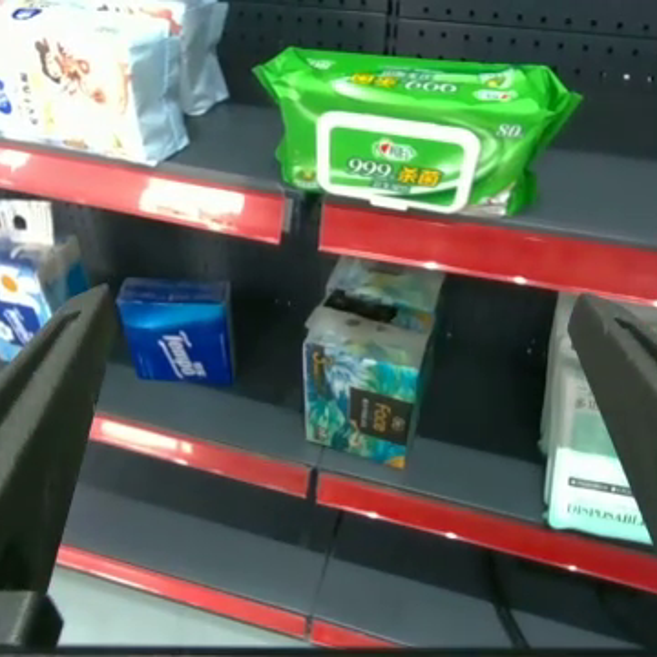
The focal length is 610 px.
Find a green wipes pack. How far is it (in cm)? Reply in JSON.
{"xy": [418, 135], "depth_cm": 41.6}
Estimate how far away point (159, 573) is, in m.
1.02
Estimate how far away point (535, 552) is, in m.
0.69
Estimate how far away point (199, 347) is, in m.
0.81
